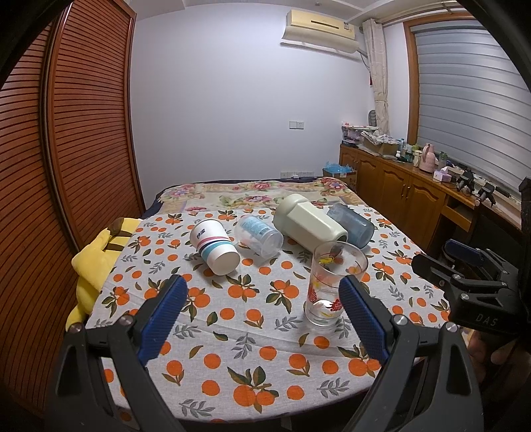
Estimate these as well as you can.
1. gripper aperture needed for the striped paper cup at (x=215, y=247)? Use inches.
Best guess: 2.2 in.
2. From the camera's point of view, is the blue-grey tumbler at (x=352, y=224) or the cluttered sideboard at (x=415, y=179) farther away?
It would be the cluttered sideboard.
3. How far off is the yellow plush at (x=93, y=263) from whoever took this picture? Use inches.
The yellow plush at (x=93, y=263) sits about 15.8 in away.
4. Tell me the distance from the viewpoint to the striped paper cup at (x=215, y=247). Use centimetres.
About 31.3 cm from the camera.
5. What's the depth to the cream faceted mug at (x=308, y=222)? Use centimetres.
Estimated at 36.1 cm.
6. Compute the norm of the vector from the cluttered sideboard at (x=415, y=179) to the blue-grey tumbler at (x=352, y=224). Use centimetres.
Roughly 135.6 cm.
